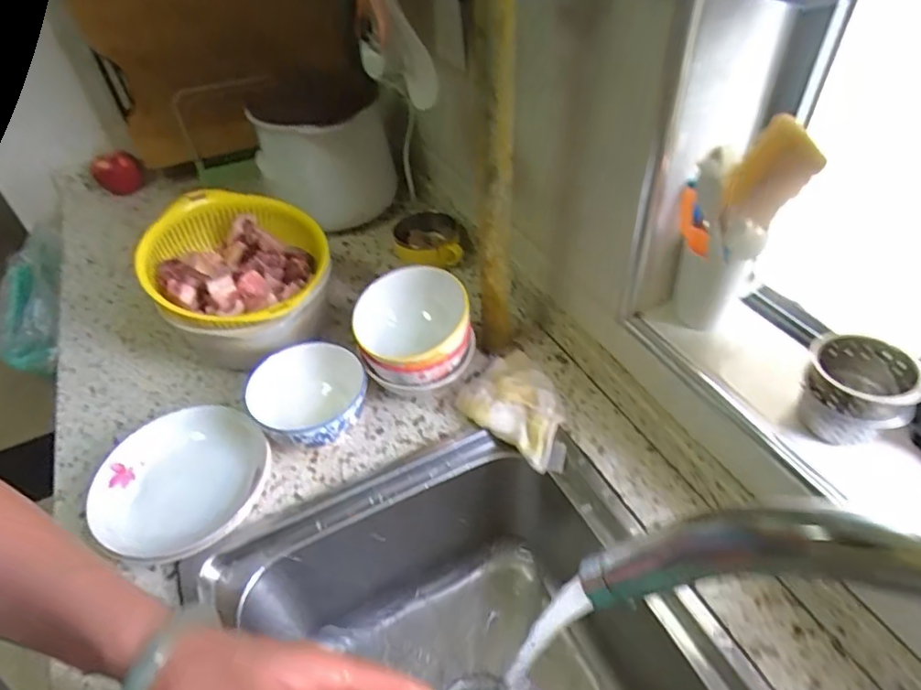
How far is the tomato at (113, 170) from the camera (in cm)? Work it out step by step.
Edge pixels: (88, 171), (143, 171)
Physical size ≈ 10.2 cm
Size in pixels = 143 − 88 = 55 px
Focal length ≈ 560 px
Depth = focal length × physical size / size in pixels = 560 × 10.2 / 55 = 103.9 cm
